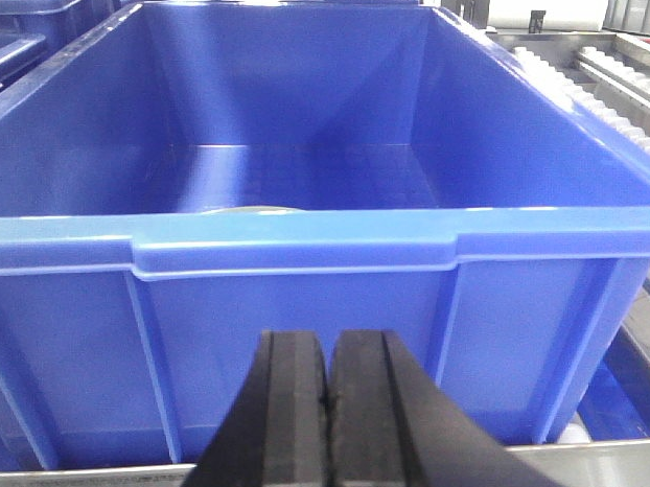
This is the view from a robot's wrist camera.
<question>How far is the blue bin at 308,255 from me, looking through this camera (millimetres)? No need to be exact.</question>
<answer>189 mm</answer>
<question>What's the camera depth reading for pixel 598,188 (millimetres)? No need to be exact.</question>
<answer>252 mm</answer>
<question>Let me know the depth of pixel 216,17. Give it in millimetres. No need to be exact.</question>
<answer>566 mm</answer>
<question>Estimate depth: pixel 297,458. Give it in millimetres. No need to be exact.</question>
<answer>71 mm</answer>
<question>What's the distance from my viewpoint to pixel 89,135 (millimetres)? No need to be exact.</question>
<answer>406 mm</answer>
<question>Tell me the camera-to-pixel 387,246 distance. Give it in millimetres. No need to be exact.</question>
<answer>190 mm</answer>
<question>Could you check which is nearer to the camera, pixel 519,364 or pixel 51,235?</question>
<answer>Pixel 51,235</answer>
